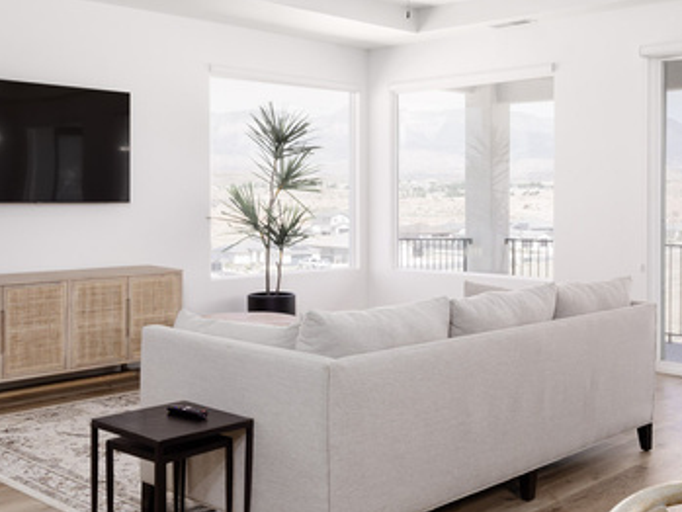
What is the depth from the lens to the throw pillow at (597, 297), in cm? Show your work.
Edge pixels: (556, 300), (630, 294)
Physical span across the view ≈ 34.9 cm
Span in pixels = sqrt((630 - 556)^2 + (300 - 294)^2) = 74 px
Focal length ≈ 910 px
Depth = focal length * physical span / span in pixels = 910 * 34.9 / 74 = 429.2 cm
